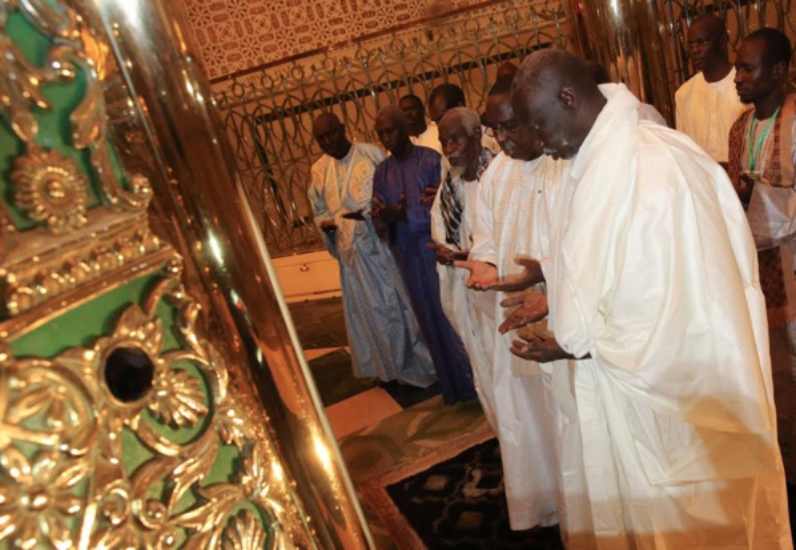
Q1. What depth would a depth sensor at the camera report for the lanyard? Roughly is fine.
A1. approx. 3.3 metres

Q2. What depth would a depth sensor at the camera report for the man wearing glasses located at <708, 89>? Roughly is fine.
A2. approx. 4.3 metres

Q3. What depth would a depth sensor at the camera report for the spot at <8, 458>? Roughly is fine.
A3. approx. 1.4 metres

